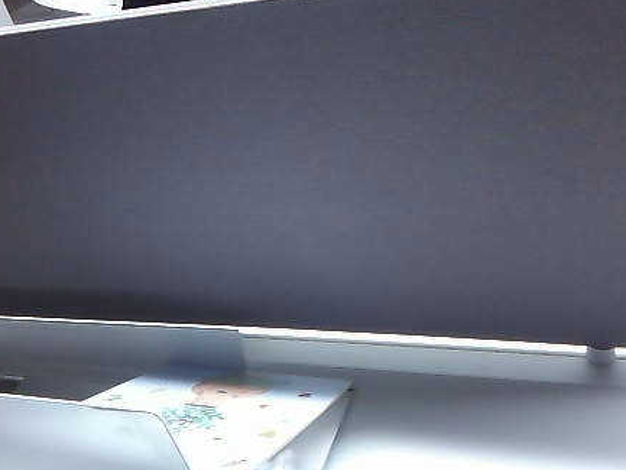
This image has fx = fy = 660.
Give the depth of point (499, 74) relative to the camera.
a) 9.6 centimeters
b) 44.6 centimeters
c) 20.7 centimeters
b)

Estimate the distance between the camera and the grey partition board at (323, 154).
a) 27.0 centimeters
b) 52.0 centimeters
b)

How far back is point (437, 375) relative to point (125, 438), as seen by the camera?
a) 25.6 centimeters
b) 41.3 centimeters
a)

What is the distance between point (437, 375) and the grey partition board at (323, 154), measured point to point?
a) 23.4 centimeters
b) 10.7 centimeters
a)

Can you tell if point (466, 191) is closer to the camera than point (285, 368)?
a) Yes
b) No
a)

